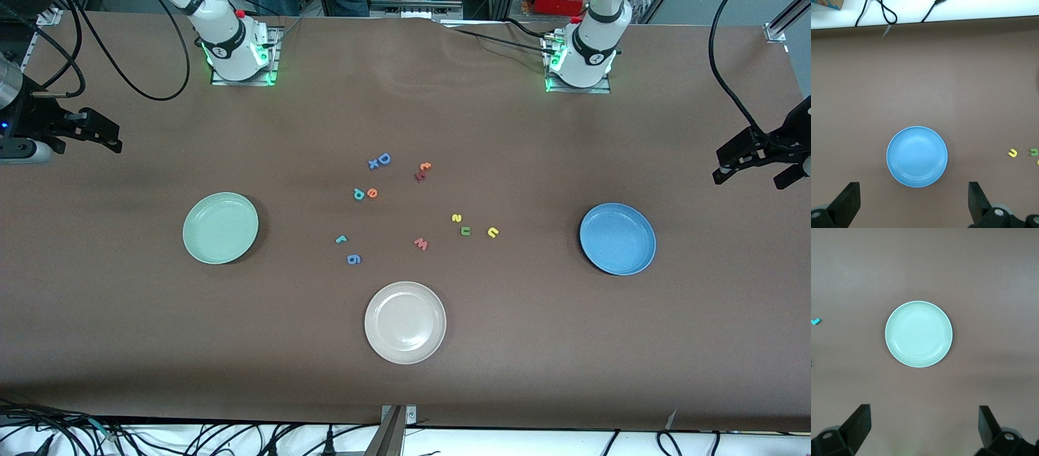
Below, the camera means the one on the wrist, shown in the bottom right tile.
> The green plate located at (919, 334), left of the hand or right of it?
Left
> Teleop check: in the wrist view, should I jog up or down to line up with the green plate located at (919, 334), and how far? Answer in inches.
1.6 inches up
